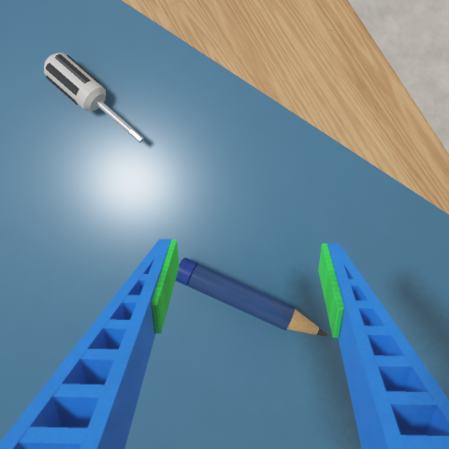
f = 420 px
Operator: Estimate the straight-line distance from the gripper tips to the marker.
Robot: 4.7 inches
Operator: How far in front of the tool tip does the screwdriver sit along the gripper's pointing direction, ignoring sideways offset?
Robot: 5.9 inches
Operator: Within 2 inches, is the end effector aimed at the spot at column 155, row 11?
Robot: nope
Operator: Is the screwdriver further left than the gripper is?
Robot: yep
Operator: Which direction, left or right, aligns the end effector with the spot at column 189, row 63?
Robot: left
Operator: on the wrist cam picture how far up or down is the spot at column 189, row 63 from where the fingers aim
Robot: up 1.5 inches
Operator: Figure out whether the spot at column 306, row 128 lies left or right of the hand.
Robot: right
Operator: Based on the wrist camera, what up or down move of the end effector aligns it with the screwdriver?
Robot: up 1.1 inches
